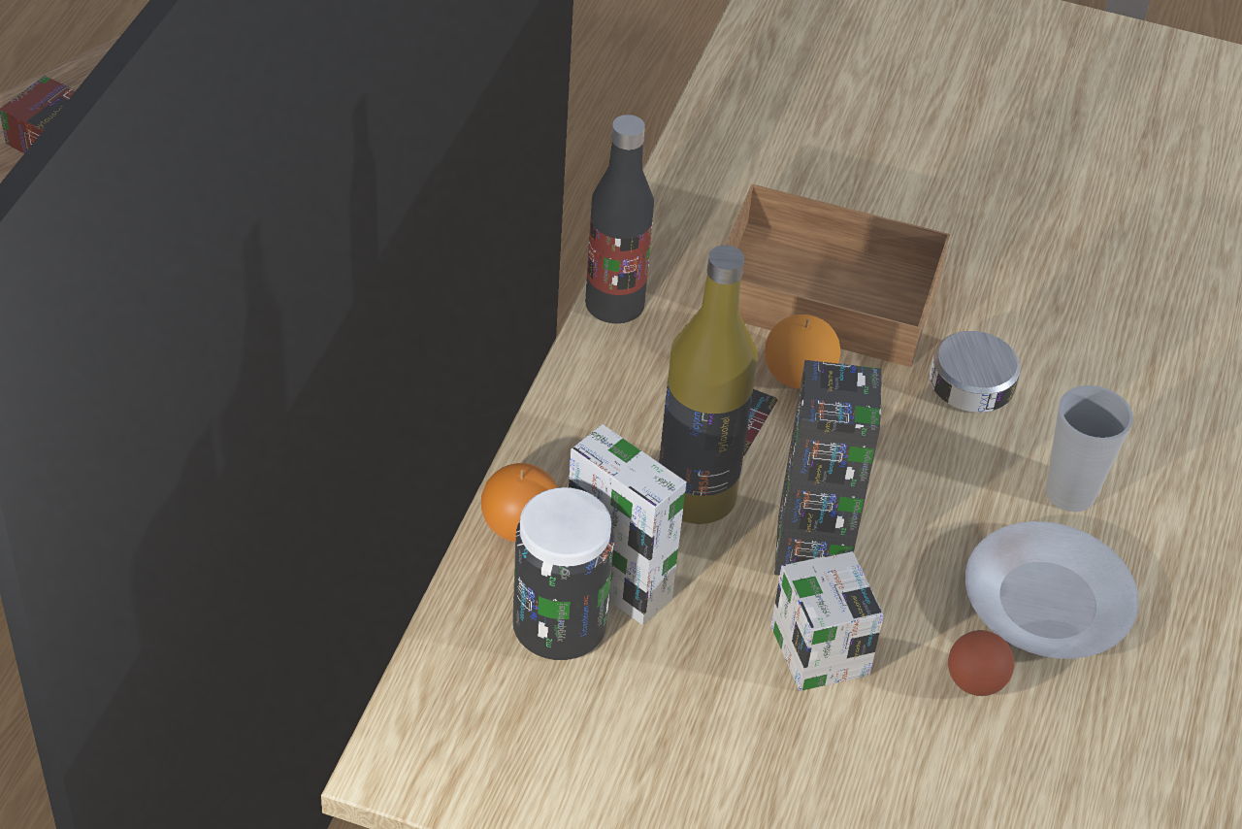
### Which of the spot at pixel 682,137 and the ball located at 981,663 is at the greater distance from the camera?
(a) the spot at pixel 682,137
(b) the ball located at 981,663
a

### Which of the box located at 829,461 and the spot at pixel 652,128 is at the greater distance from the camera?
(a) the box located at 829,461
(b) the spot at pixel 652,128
b

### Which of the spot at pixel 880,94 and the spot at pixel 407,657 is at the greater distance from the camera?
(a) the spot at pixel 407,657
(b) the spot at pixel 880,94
b

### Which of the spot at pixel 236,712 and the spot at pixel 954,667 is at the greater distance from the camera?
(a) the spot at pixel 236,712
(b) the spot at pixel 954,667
a

